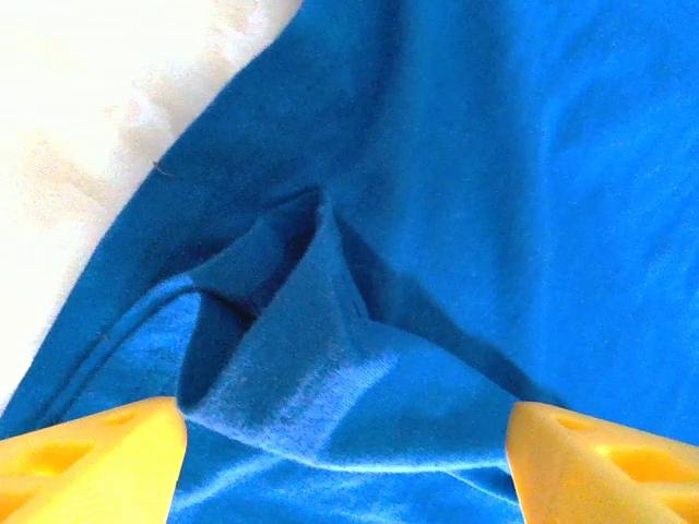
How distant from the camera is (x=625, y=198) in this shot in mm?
169

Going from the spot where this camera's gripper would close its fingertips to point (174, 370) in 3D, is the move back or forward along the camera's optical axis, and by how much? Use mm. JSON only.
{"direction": "forward", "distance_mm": 32}

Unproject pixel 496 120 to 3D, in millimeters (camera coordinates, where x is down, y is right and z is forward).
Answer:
(-49, 52, 144)

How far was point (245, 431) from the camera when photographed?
0.102 m

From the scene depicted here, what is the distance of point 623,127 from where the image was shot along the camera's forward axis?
162mm

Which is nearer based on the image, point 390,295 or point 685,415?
point 390,295

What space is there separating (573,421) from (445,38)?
11.5 cm

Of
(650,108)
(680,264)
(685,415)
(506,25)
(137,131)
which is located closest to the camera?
(137,131)

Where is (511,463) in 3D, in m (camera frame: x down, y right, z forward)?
(0.043, 0.037, 0.093)

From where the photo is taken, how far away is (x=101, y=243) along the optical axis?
4.57 inches

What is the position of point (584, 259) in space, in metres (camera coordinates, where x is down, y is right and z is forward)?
(-0.003, 0.096, 0.169)

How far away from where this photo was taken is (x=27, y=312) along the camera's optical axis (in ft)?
0.378

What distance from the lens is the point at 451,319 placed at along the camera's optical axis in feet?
0.505

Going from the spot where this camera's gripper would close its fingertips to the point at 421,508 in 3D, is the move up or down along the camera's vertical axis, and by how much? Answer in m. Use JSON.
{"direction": "down", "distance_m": 0.061}

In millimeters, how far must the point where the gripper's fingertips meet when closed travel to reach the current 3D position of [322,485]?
70

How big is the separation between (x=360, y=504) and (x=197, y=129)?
0.140 metres

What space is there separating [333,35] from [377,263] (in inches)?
2.75

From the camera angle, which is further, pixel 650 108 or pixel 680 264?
pixel 680 264

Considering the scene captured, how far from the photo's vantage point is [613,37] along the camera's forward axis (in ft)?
0.500

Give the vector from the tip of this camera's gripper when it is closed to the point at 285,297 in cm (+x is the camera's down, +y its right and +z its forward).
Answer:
(-2.6, -1.6, 2.0)

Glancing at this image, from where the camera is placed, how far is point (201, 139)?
0.119 meters

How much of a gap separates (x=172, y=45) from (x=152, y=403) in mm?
91

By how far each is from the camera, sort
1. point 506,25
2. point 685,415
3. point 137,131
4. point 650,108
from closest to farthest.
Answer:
point 137,131 → point 506,25 → point 650,108 → point 685,415

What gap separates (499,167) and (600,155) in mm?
46

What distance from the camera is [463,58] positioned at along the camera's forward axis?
0.449ft

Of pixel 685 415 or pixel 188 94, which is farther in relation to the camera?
pixel 685 415

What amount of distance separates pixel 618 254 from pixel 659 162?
0.040m
